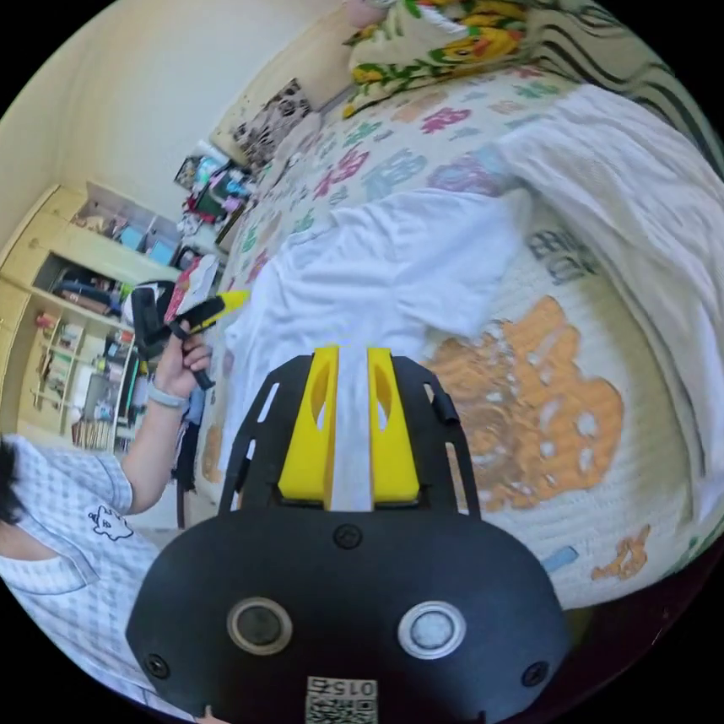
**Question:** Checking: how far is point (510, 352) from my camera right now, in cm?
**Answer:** 17.4 centimeters

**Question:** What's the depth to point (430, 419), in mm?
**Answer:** 80 millimeters

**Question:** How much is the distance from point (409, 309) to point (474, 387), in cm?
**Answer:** 10.9 centimeters

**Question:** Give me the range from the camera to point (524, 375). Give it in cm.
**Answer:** 16.3 centimeters

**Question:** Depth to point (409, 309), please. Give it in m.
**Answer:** 0.250 meters

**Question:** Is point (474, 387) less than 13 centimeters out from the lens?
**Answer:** no

